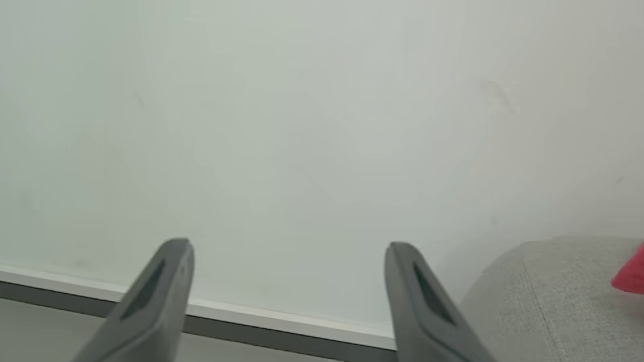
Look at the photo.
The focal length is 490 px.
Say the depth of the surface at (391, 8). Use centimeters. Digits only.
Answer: 54.1
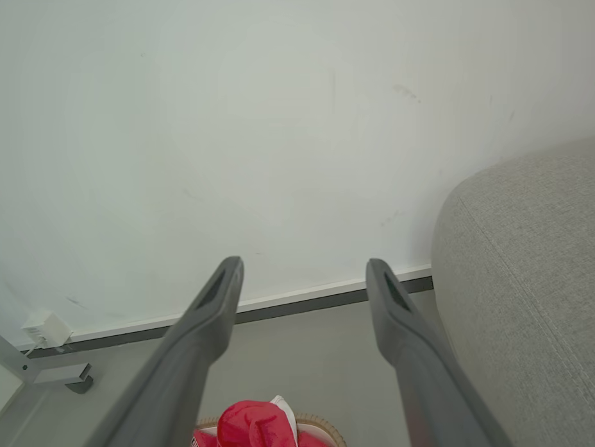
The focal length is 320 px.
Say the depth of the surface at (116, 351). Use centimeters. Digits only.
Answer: 88.4
